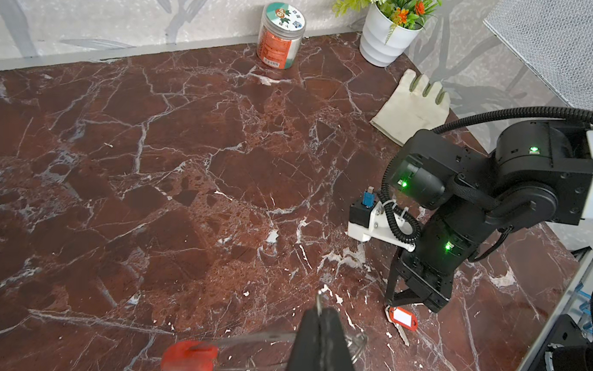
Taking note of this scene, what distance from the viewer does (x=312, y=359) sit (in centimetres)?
7.6

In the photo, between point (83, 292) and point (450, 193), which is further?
point (83, 292)

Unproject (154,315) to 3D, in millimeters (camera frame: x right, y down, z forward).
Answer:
(-157, 135, 354)

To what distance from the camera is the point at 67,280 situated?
1.144 feet

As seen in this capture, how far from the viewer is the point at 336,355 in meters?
0.08

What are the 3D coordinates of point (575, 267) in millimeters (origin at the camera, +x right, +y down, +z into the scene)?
(580, 157, 569)

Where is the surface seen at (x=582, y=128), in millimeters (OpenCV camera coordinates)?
(244, -45, 224)

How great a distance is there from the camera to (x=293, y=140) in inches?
20.33

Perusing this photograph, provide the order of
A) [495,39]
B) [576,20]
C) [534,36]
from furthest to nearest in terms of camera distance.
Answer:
[495,39] → [534,36] → [576,20]

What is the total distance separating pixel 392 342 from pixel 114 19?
637 millimetres

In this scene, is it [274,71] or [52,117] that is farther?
[274,71]

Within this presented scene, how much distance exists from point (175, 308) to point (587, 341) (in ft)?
2.18

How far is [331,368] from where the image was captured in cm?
7.2

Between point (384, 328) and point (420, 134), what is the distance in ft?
0.87

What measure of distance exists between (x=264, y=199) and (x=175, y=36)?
1.177 ft

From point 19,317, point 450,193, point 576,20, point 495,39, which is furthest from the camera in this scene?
point 495,39

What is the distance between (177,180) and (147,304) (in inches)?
5.95

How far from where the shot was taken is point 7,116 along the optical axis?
0.41 metres

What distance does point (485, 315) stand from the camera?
0.46 meters

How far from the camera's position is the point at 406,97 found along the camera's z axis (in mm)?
648

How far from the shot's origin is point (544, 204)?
0.22 m

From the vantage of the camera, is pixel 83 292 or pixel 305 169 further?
pixel 305 169

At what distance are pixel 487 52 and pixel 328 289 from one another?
639 mm
